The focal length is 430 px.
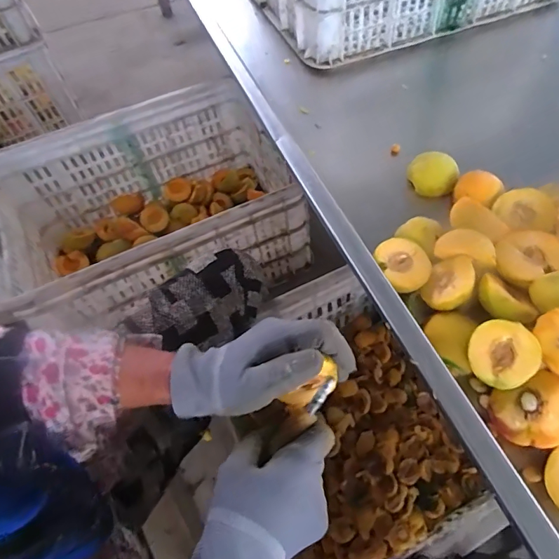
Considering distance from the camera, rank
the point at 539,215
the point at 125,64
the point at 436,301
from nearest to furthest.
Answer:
the point at 436,301 → the point at 539,215 → the point at 125,64

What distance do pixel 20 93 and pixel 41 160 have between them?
36.8 cm

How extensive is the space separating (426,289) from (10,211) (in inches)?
33.26

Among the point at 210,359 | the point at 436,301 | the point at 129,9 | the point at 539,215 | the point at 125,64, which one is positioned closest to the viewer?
the point at 210,359

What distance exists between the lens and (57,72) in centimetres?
108.0

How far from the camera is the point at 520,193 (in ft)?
1.471

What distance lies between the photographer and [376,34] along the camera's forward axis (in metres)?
0.631

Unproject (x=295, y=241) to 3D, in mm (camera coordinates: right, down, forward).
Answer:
(36, -75, 835)

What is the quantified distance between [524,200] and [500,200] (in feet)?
0.085

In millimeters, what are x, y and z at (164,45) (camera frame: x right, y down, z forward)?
(-369, -770, 1425)

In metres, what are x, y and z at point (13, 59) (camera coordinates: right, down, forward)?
(-0.595, -0.499, 1.015)

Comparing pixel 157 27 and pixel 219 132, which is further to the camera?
pixel 157 27

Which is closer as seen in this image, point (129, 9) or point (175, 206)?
point (175, 206)

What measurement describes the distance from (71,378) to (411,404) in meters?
0.512

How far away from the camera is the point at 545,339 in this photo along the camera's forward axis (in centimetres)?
34.2

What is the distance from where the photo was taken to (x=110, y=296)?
2.372ft

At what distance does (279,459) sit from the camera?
30.1 cm

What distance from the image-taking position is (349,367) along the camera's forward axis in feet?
1.086

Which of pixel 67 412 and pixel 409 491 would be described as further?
pixel 409 491

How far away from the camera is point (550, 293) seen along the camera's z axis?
0.366m

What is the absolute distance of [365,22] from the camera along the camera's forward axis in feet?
1.988

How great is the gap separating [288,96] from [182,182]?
40.8 cm

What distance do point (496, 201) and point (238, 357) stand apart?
1.093 feet
